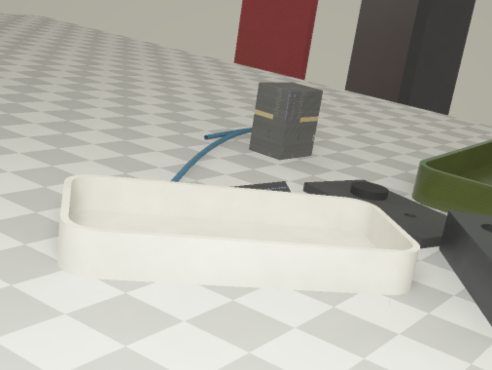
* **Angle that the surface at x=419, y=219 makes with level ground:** 2°
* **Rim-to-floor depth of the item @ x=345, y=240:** 2.6 cm
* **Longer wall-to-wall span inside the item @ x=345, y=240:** 23.4 cm
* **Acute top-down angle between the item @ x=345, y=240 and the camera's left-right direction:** 11°
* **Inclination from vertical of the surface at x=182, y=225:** 90°
